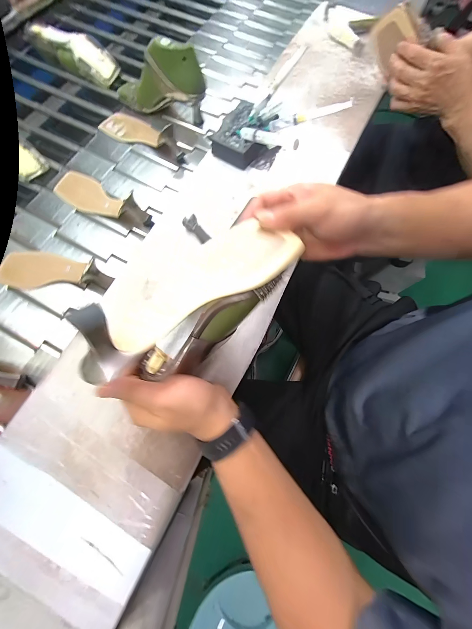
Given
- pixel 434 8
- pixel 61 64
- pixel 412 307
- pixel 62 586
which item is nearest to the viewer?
pixel 62 586

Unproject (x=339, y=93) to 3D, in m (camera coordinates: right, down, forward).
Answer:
(0.236, -0.502, 0.522)

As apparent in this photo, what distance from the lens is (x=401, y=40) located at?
0.416 meters

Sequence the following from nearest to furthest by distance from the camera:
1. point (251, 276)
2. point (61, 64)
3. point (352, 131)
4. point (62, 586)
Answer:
point (251, 276) → point (62, 586) → point (352, 131) → point (61, 64)

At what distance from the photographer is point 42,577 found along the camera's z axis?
0.256m

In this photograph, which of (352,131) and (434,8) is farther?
(434,8)

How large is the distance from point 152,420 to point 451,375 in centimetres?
28.0

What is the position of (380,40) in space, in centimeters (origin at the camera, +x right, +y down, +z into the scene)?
(27.6, -52.4, 43.9)

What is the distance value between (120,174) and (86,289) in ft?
0.900

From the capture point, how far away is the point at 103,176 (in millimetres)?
498

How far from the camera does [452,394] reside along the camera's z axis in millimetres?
202

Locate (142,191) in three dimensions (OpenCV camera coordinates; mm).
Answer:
(-202, -264, 494)

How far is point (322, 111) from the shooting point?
36.3 cm

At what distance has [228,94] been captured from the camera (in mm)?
613

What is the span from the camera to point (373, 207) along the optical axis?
236 mm

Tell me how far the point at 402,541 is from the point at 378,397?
0.131 meters

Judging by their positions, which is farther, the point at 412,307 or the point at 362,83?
the point at 362,83

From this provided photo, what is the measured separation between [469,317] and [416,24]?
541mm

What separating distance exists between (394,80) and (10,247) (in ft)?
2.636

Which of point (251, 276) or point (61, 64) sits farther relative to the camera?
point (61, 64)

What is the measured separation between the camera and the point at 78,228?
1.513 feet

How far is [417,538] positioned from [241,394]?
1.082 ft

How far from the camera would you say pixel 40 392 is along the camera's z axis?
1.044 ft
